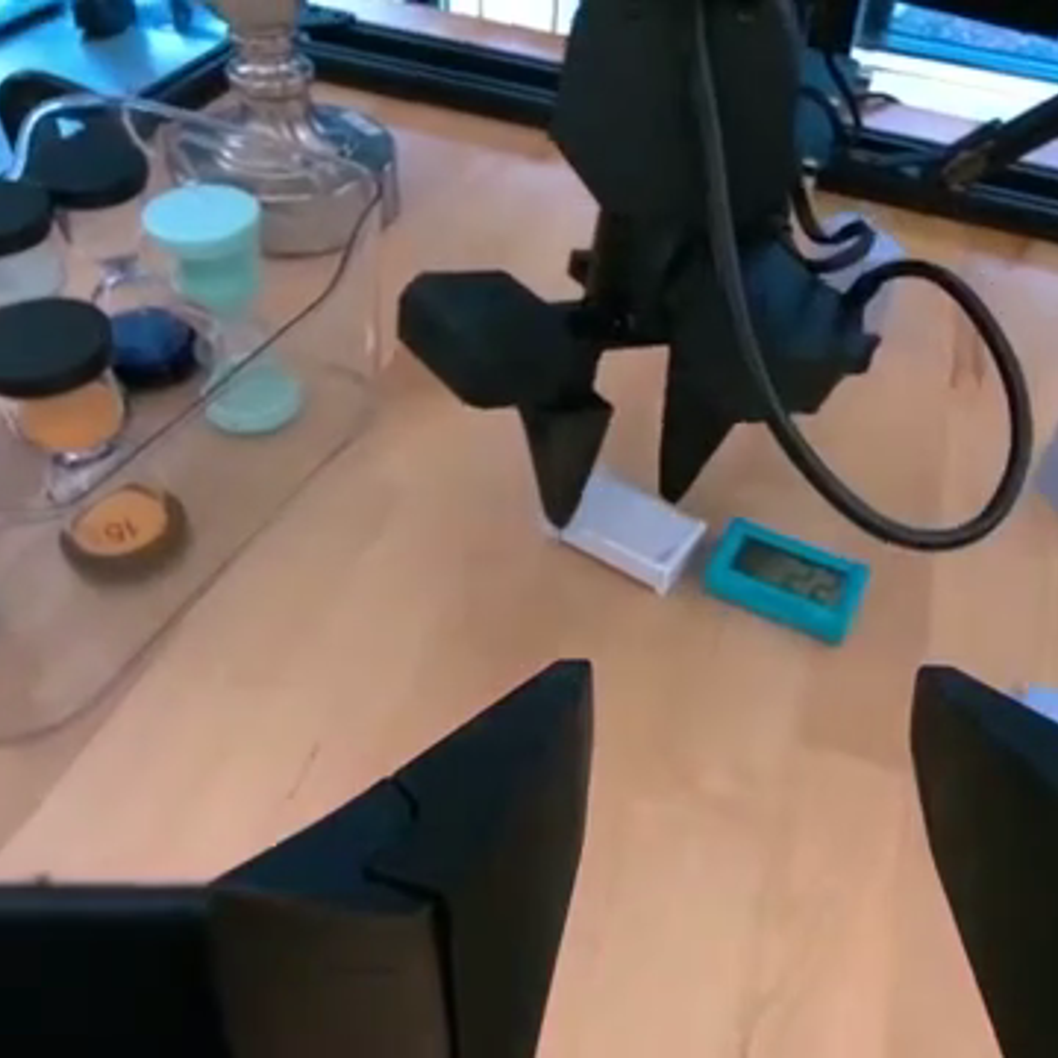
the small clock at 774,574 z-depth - 39.5 cm.
